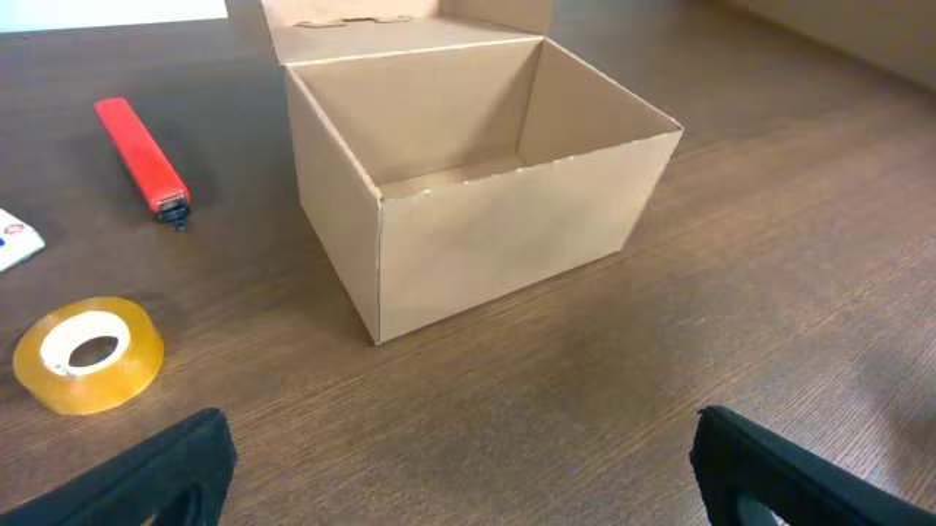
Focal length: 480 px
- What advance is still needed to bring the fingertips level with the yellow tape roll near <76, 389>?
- 9.1 centimeters.
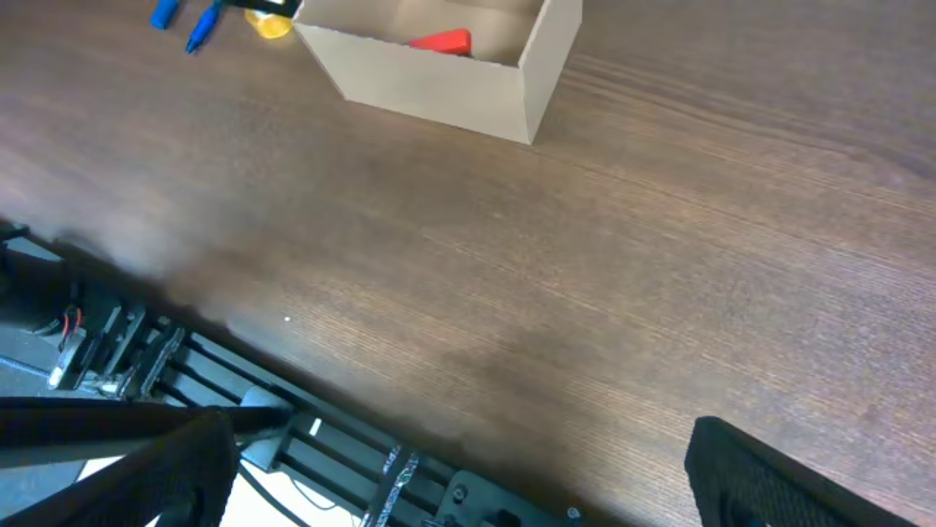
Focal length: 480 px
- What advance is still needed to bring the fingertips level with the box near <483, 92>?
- 31.2 centimeters.
